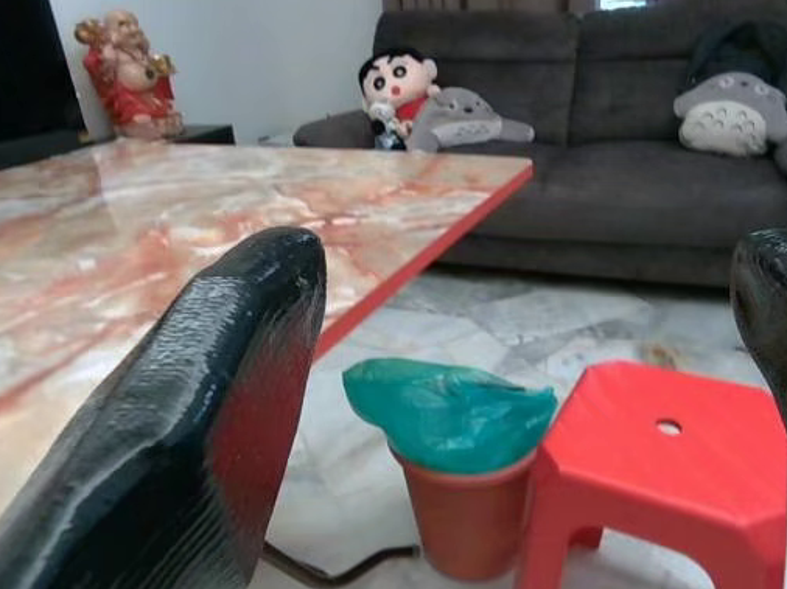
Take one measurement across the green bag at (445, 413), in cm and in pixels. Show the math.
Physical size ≈ 15.8 cm
Endpoints: (438, 469), (452, 368)
Size in pixels = √((452 − 438)² + (469 − 368)²) = 102 px
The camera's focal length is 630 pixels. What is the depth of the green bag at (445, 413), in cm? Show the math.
Distance = focal length × physical size / size in pixels = 630 × 15.8 / 102 = 97.6 cm
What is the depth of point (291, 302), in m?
0.080
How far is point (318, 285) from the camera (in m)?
0.095
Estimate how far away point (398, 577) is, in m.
1.026
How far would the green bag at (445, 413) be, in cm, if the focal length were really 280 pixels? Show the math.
Distance = focal length × physical size / size in pixels = 280 × 15.8 / 102 = 43.4 cm
